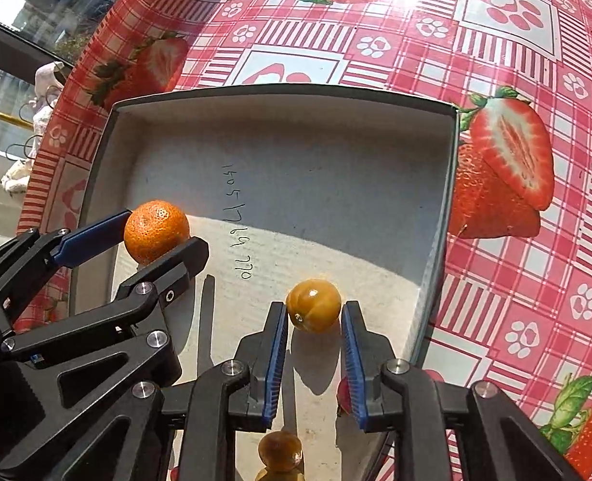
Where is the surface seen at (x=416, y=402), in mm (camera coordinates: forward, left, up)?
(60, -29, -40)

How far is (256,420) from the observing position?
6.3 centimetres

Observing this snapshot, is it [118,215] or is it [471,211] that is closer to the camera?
[471,211]

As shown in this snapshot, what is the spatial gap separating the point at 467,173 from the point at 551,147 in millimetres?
54

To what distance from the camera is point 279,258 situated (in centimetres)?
14.2

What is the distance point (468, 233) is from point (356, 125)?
0.071m

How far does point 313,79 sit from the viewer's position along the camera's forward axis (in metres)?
0.153

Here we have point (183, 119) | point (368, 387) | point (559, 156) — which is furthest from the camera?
point (183, 119)

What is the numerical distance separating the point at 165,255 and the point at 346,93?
105 mm

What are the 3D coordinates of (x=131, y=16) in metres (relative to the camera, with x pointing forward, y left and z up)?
(0.166, 0.142, 0.185)

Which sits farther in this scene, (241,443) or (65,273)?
(65,273)

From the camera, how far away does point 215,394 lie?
6.6 centimetres

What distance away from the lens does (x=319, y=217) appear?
13.7 cm

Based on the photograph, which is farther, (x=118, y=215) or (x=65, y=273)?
(x=65, y=273)

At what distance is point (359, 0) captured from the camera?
0.486 feet

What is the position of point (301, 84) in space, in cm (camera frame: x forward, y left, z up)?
(11.3, -0.2, 6.6)

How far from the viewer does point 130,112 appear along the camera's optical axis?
16.7 centimetres

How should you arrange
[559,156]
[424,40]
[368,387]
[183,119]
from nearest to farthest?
[368,387] → [559,156] → [424,40] → [183,119]

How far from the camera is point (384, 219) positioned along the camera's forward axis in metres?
0.127

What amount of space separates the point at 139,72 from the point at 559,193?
29.8 cm

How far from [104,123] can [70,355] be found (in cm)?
19.5

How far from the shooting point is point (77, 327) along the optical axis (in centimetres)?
8.0

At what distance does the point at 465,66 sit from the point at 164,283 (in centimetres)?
18.8
